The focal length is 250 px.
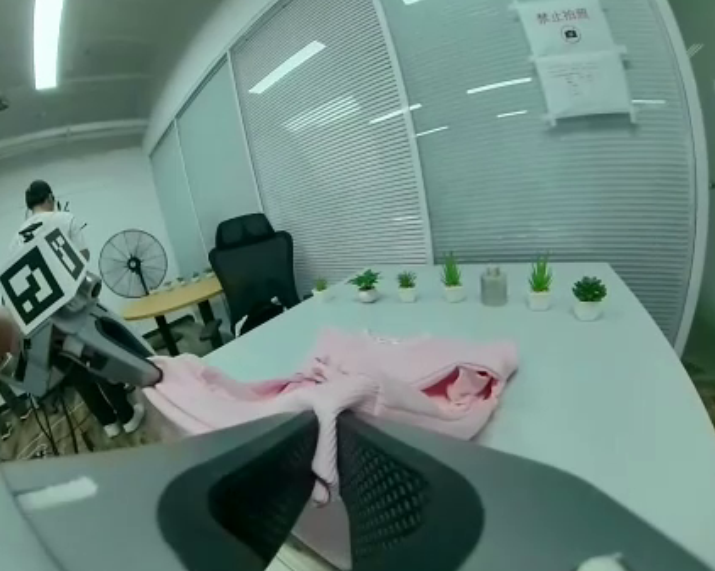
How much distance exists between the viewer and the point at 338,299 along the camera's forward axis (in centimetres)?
89.6

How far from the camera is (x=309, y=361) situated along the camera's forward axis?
0.53 meters

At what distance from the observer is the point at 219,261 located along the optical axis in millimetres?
1387

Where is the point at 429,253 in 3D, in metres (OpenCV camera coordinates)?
(0.324, -0.144, 1.135)

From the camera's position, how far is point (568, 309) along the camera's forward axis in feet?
1.69

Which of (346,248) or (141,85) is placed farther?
(141,85)

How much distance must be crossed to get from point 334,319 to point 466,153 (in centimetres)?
81.8

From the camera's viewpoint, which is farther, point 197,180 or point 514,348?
point 197,180

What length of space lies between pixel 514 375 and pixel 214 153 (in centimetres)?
232.1

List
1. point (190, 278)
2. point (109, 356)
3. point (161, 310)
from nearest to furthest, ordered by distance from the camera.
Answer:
point (109, 356), point (161, 310), point (190, 278)

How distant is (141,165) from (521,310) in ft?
13.79

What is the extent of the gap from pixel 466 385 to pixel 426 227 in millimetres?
889

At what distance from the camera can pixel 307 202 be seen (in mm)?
1427

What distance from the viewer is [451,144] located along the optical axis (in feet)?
3.08

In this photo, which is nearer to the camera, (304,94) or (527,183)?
(527,183)

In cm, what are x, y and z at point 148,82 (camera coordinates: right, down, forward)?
(-246.2, -251.2, 201.2)

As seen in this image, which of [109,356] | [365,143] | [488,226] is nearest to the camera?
[109,356]

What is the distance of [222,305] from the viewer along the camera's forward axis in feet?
7.74

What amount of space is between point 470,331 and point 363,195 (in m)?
0.90

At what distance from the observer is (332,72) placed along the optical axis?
1.04 m

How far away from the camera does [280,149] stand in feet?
4.56

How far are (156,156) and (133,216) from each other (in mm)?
833

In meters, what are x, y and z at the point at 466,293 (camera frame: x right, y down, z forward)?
(0.319, 0.024, 0.727)
